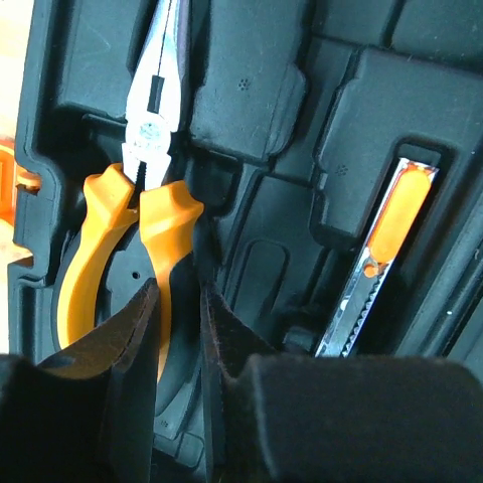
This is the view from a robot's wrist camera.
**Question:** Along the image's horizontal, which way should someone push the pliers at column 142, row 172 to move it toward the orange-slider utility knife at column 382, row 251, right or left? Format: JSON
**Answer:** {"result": "right"}

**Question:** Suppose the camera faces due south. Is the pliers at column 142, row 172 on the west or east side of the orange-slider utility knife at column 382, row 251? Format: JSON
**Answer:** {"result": "east"}

